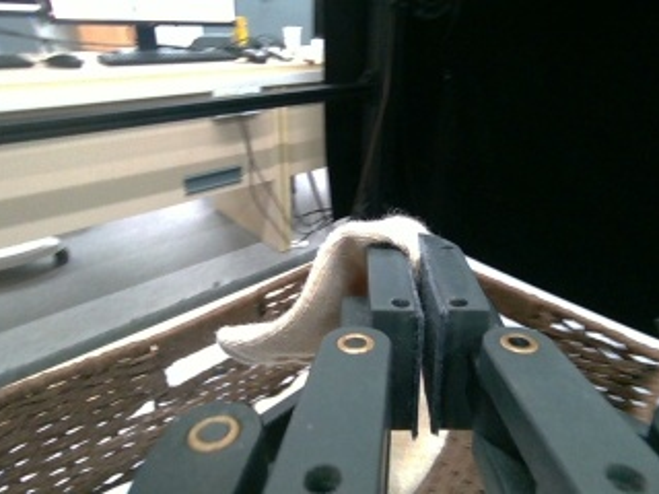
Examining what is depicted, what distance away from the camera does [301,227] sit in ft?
6.502

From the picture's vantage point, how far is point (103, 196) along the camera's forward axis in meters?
1.416

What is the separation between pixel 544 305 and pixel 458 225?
1343mm

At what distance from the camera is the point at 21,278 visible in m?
1.709

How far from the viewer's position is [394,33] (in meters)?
1.401

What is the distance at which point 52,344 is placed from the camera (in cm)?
139.4

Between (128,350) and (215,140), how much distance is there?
1.361 metres

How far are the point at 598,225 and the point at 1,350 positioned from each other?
1.773 metres

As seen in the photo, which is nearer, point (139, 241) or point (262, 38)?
point (139, 241)

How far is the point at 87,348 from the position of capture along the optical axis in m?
1.366

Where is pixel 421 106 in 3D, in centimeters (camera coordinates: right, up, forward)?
(32.6, 50.0, 156.3)

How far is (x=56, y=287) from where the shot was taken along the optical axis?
1663mm

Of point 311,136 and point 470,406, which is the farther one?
point 311,136

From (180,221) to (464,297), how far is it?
7.173 feet

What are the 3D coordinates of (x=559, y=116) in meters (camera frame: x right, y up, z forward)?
(0.657, 0.375, 1.229)

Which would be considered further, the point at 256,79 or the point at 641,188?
the point at 256,79

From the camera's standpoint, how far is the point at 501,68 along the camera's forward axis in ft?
4.356
